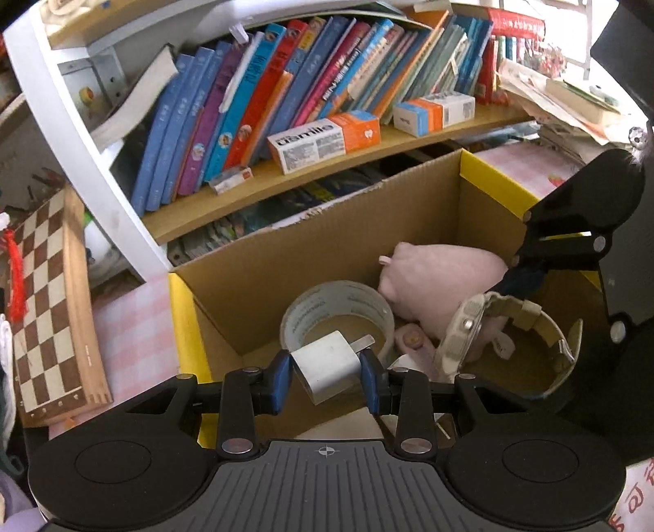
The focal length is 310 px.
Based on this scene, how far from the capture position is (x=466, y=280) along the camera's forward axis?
0.629 feet

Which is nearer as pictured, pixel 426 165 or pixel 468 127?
pixel 426 165

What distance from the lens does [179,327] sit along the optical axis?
0.146 meters

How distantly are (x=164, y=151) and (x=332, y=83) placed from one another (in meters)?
0.240

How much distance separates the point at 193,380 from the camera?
0.090m

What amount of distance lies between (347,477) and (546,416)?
54mm

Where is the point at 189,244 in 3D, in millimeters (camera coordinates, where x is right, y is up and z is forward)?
(-206, 55, 419)

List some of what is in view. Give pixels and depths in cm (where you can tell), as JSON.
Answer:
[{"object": "soft pink plush pig", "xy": [442, 282], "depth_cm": 19.9}, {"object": "open cardboard box", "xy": [180, 311], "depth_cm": 15.5}, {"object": "wooden chessboard", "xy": [45, 303]}, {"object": "small white charger cube", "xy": [327, 364], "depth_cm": 13.8}]

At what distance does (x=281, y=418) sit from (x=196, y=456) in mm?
178

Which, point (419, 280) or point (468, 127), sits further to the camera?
point (468, 127)

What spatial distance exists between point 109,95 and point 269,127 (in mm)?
323

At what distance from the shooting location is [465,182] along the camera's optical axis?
22.0 centimetres

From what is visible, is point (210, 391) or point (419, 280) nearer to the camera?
point (210, 391)

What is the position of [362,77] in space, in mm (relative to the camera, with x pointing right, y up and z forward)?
(48, 291, 362)

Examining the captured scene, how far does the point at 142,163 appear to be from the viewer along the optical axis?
32.6 cm

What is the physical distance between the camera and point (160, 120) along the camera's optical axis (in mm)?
301

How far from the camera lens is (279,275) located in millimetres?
212

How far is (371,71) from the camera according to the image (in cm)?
35.9
